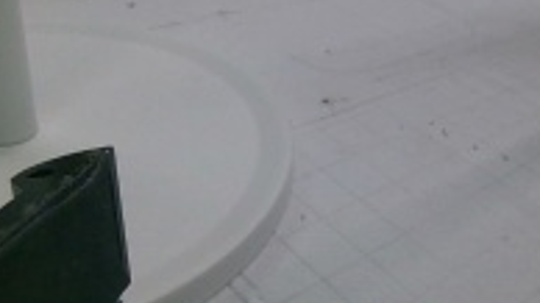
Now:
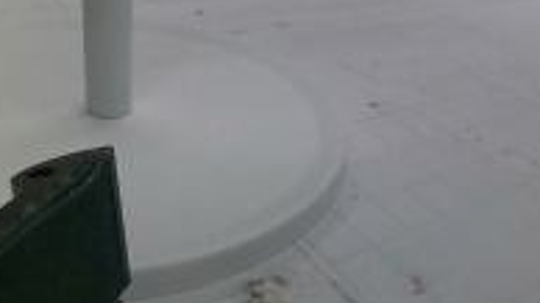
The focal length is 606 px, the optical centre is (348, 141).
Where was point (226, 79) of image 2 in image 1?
[154, 85]
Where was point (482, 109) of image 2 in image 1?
[448, 97]
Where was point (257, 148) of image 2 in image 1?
[186, 169]
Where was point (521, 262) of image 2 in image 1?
[496, 283]
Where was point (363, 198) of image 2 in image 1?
[313, 218]
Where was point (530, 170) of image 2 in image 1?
[502, 167]
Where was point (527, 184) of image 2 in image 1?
[499, 184]
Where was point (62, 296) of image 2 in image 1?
on the gripper
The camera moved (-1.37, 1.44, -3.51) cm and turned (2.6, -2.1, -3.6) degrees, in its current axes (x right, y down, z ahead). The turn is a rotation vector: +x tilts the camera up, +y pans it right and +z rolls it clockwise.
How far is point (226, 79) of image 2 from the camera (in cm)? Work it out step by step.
Same point in image 1: (154, 85)
Lens distortion: small
Without the rotation = (154, 85) rotated by (-2.6, 2.1, 3.6) degrees = (182, 102)
Shift in x = 182 - 226 = -44 px
Pixels from centre = 182 - 348 = -166 px
Depth = (focal length * move right - pixels from centre * move ahead) / shift = (606 * (-1.37) - (-166) * (-3.51)) / (-44) = (-830.22 - 582.66) / (-44) = -1412.88 / (-44) = 32.1 cm
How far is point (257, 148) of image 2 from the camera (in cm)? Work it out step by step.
Same point in image 1: (186, 169)
Lens distortion: small
Without the rotation = (186, 169) rotated by (-2.6, 2.1, 3.6) degrees = (207, 187)
Shift in x = 207 - 257 = -50 px
Pixels from centre = 207 - 348 = -141 px
Depth = (focal length * move right - pixels from centre * move ahead) / shift = (606 * (-1.37) - (-141) * (-3.51)) / (-50) = (-830.22 - 494.91) / (-50) = -1325.13 / (-50) = 26.5 cm
